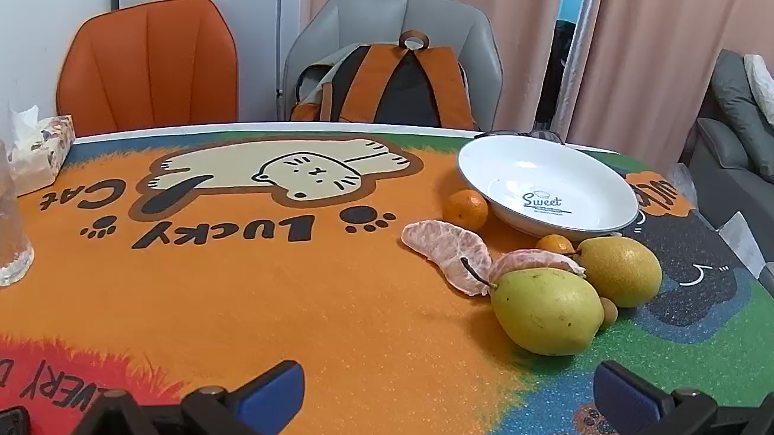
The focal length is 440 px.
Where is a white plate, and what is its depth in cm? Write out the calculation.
Pixel: (542, 186)
Edges: (458, 165), (637, 214)
Size in the image = √((637 − 458)² + (214 − 165)²) = 186 px
True size ≈ 20.0 cm
Depth = focal length × true size ÷ size in the image = 440 × 20.0 ÷ 186 = 47.3 cm
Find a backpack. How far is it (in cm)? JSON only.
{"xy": [381, 82], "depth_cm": 80.4}
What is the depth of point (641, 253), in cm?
34.9
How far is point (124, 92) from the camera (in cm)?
79.4
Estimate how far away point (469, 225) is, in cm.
40.4
